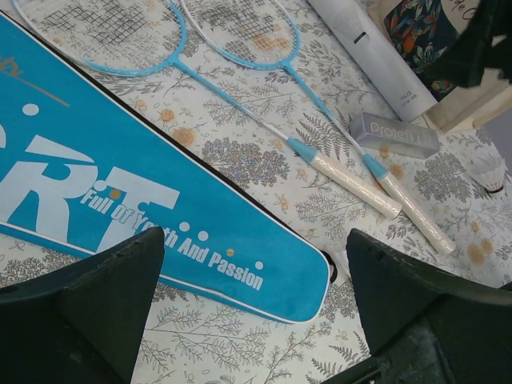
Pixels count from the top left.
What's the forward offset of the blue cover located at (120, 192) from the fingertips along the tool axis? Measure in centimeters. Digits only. 15.0
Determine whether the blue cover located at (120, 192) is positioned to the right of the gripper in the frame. no
